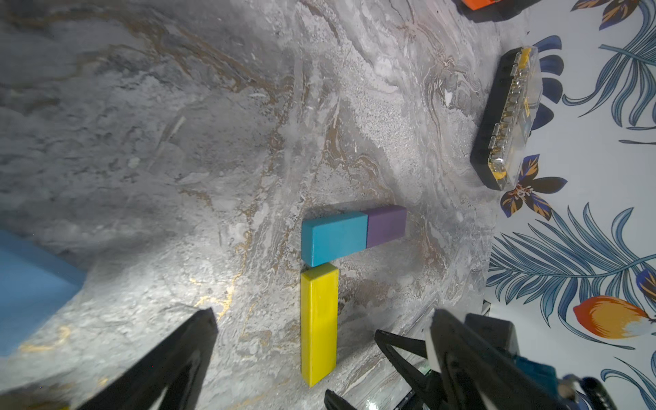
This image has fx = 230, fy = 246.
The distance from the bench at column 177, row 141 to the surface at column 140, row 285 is 7.1 centimetres.
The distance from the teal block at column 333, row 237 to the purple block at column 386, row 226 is 6.5 centimetres.
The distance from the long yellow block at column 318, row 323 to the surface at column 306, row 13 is 20.9 centimetres.
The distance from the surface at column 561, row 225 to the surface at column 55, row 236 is 70.5 centimetres.
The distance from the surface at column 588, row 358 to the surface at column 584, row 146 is 38.0 centimetres.
